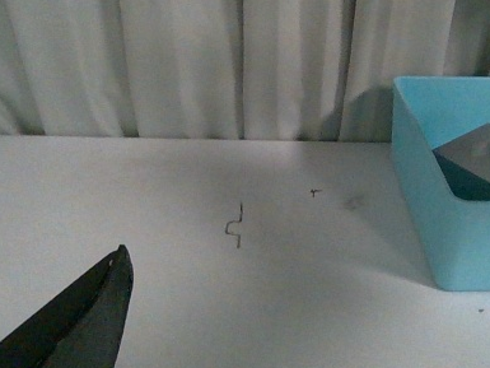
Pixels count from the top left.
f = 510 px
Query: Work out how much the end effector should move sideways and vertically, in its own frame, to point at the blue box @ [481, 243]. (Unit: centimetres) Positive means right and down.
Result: +14.9, +19.5
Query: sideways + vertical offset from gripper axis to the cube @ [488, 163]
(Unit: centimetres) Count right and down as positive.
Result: +17.6, +16.9
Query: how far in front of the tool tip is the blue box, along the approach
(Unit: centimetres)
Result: 23.0
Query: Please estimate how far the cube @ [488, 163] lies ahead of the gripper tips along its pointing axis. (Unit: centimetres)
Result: 30.9
